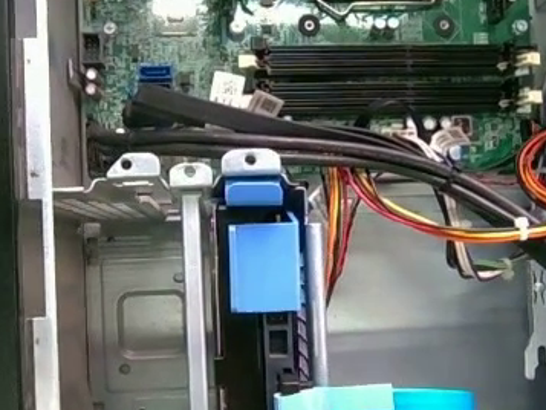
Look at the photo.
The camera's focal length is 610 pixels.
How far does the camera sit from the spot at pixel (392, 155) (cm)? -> 26.3cm.
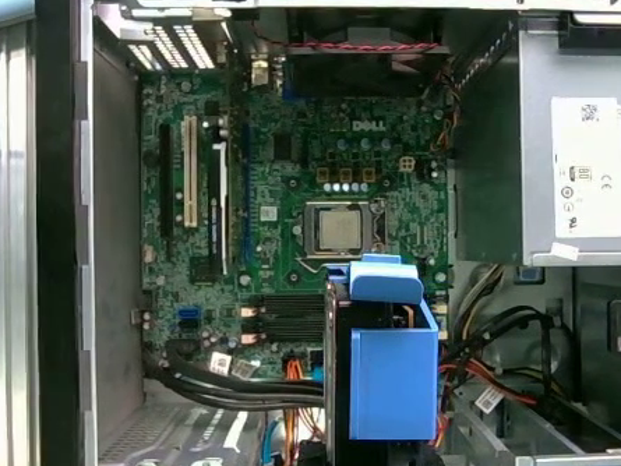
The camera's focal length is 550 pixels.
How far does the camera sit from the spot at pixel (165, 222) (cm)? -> 43.7cm.
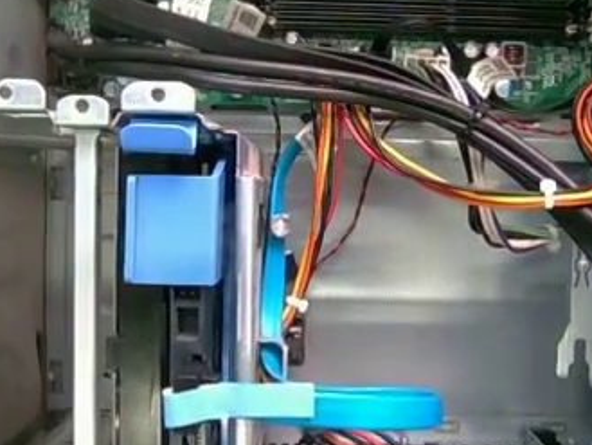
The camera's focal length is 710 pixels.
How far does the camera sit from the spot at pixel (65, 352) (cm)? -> 32.6cm.
